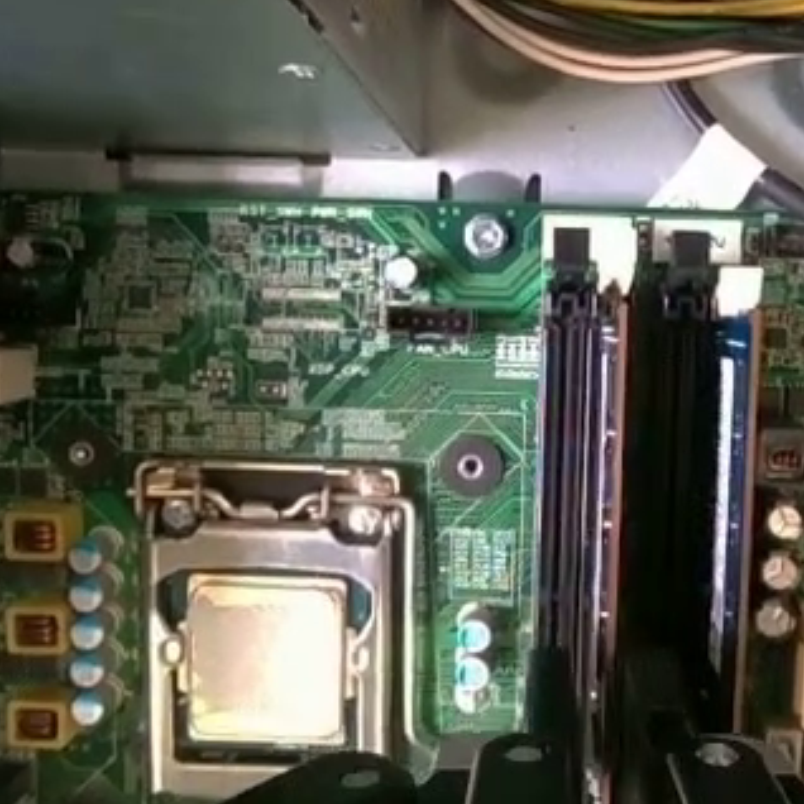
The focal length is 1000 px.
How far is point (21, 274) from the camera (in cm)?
18.8
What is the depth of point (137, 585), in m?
0.192
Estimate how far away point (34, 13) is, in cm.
9.7
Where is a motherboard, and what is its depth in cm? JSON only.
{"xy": [125, 506], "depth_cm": 19.2}
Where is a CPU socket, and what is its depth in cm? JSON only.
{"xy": [276, 560], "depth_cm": 18.8}
